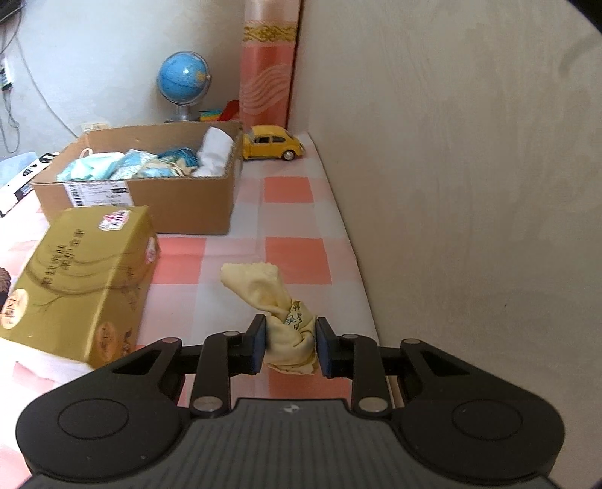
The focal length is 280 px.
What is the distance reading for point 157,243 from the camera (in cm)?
22.3

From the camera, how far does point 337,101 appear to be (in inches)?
12.38

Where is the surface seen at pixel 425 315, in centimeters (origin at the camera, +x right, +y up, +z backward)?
(7.9, -3.4, -15.2)

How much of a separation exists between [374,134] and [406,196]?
0.079m

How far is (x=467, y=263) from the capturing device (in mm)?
118

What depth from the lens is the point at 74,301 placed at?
0.127m

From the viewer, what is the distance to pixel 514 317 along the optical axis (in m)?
0.086

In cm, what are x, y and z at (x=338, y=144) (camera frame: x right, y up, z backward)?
(5.5, 13.9, -31.9)

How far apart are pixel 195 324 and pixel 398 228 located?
16.2 centimetres

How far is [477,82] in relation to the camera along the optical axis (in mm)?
95

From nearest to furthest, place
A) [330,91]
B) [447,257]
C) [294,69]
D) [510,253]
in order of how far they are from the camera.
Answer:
[510,253] → [447,257] → [330,91] → [294,69]

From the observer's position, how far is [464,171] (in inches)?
4.60

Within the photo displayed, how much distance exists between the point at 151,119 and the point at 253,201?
1.111 meters

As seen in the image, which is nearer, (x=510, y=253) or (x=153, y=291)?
(x=510, y=253)

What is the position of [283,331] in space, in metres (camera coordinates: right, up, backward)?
(-0.005, -0.034, -0.127)

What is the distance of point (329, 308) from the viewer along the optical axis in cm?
21.7

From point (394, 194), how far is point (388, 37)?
0.460 feet

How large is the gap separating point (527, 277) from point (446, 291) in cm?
5.5

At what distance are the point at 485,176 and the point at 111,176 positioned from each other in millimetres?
320

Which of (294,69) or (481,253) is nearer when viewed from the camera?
(481,253)

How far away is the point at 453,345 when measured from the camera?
0.407 ft

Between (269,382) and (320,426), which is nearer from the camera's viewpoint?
(320,426)

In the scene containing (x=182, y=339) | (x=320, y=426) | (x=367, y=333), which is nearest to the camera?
(x=320, y=426)
